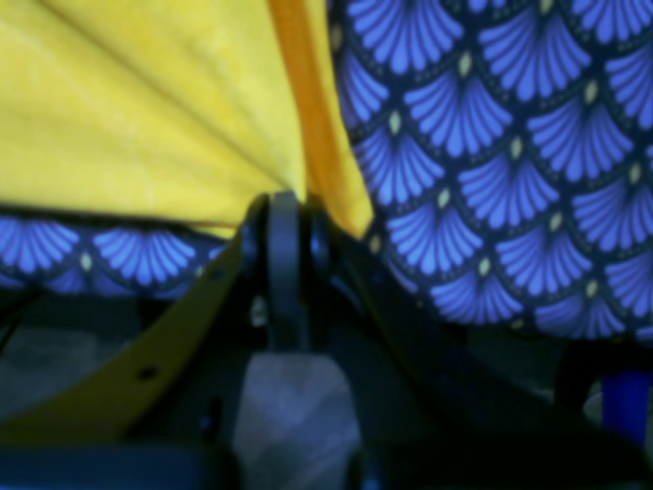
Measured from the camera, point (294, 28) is 0.10 meters away.
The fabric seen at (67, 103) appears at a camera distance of 0.10 meters.
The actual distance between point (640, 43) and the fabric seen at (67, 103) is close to 0.17 meters.
